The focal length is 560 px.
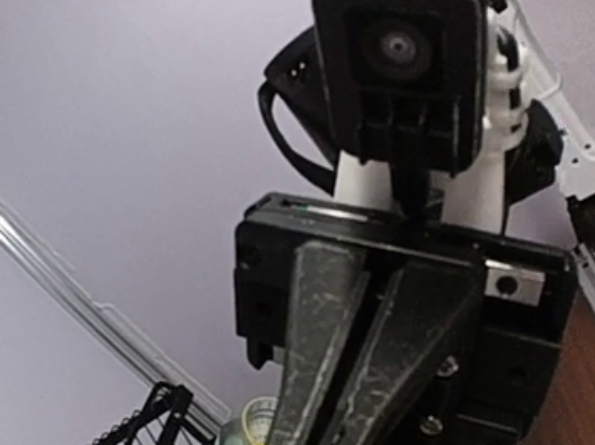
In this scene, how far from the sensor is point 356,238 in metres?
0.15

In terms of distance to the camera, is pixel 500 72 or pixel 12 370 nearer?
pixel 500 72

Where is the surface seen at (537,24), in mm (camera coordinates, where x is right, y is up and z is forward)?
(310, 257, 656)

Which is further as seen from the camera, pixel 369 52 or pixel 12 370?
pixel 12 370

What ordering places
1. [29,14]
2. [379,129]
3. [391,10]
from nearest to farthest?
[391,10] → [379,129] → [29,14]

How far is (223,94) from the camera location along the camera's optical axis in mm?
765

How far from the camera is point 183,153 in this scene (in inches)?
32.00

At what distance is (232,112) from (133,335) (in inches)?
18.01

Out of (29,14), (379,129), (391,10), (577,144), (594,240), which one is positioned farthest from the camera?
(29,14)

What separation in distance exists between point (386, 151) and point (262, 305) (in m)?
0.07

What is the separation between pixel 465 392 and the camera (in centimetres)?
15.4

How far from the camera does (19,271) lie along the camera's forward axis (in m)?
0.91

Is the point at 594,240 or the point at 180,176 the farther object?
the point at 180,176

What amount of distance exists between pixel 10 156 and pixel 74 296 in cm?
27.3

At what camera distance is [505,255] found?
0.494 ft

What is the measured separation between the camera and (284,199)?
0.568 feet

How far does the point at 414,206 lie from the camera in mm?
154

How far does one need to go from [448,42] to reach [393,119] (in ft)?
0.08

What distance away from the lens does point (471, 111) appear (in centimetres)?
11.4

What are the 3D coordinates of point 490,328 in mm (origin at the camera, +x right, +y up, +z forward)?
(54, -29, 149)

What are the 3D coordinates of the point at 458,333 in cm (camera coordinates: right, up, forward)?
(3.8, -2.5, 12.7)

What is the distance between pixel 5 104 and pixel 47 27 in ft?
0.51

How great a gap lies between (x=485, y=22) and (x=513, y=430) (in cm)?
11.3
